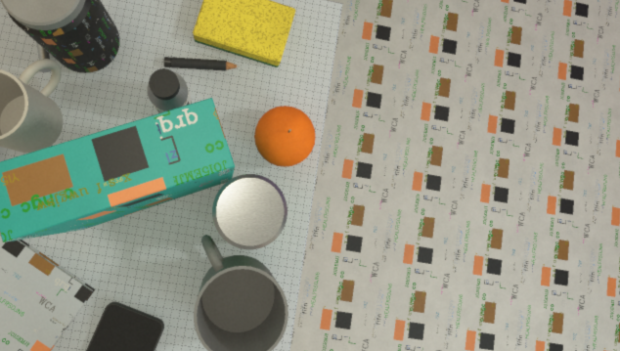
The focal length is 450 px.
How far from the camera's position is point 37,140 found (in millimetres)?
466

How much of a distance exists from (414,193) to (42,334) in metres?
1.099

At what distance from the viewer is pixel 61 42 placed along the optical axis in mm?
415

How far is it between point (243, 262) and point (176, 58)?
0.848ft

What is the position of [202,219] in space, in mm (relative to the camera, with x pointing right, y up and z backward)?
(-129, -53, -533)

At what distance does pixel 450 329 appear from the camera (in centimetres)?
137.9

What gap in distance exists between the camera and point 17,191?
1.047ft

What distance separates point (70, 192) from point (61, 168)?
0.064 ft

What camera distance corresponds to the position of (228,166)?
1.149ft

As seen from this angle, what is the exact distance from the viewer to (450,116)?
4.687ft

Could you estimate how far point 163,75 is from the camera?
0.444 m

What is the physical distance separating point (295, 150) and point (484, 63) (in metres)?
1.169

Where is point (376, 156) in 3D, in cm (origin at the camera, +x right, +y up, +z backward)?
(20.0, 5.8, -137.5)

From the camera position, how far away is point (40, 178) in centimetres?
32.3

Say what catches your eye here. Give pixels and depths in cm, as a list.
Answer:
- mug (239,308): 53.0 cm
- marker (198,64): 53.2 cm
- box (110,173): 33.3 cm
